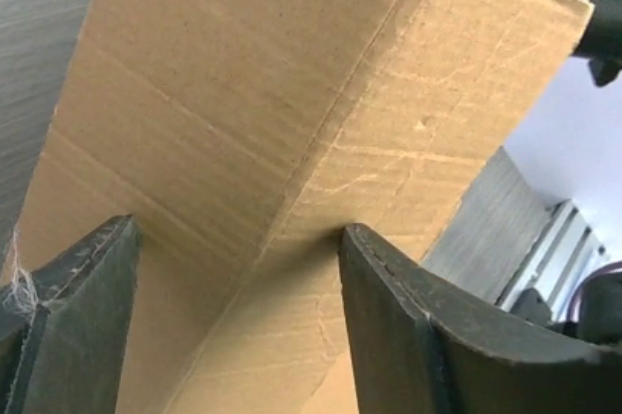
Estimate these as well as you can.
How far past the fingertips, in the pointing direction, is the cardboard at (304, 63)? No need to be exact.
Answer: 14 millimeters
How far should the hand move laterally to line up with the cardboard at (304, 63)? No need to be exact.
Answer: Right 15 millimeters
